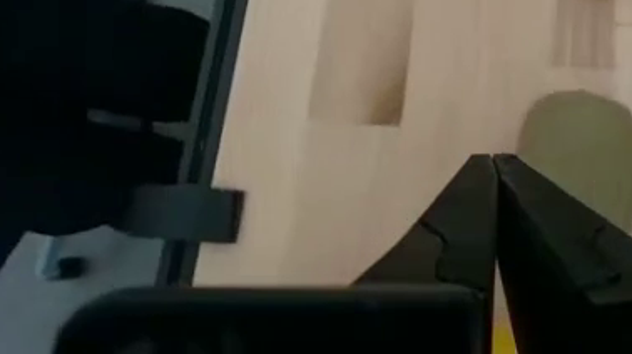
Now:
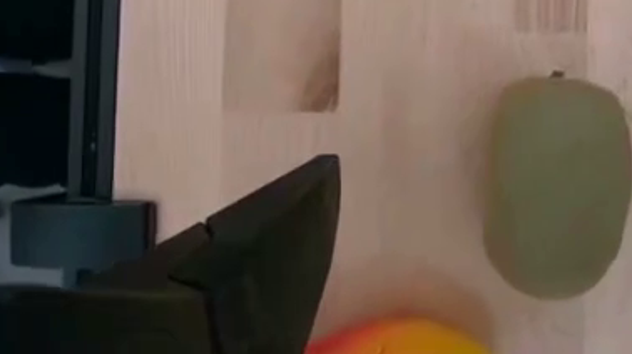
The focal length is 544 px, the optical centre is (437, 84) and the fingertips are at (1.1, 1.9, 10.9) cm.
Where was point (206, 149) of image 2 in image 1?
[290, 151]
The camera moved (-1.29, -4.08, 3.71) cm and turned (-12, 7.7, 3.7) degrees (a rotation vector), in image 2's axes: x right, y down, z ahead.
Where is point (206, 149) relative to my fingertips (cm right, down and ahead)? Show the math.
In image 1: (290, 151)
Lens distortion: small
With the camera's turn undone = (290, 151) rotated by (12, -7.7, -3.7) degrees = (210, 49)
Shift in y = 49 - 149 = -100 px
Pixels from centre = 49 - 84 = -35 px
Depth = (focal length * move down - pixels from centre * move ahead) / shift = (544 * (-4.08) - (-35) * 3.71) / (-100) = (-2219.52 - (-129.85)) / (-100) = -2089.67 / (-100) = 20.9 cm
Right of the camera = (x - centre x) * depth / focal length = (206 - 437) * 20.9 / 544 = -8.9 cm
Down from the camera = (y - centre y) * depth / focal length = (149 - 84) * 20.9 / 544 = 2.5 cm
Offset = (right, down, depth) - fingertips = (-8.9, 2.5, 20.9) - (1.1, 1.9, 10.9) = (-10.0, 0.6, 10.0) cm
If I closed now, would that point be between the fingertips? no
